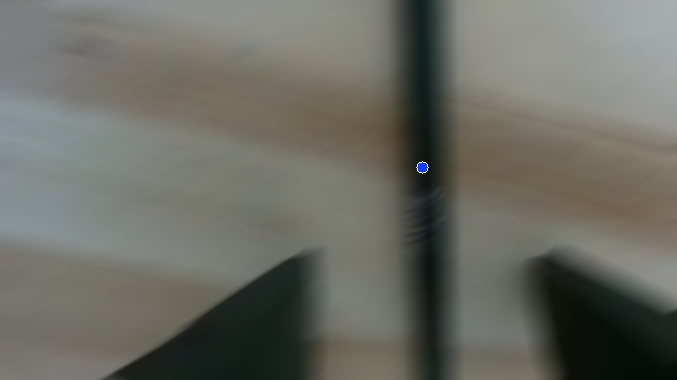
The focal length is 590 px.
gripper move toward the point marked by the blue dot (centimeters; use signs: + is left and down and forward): (+0.2, -2.0, +0.3)
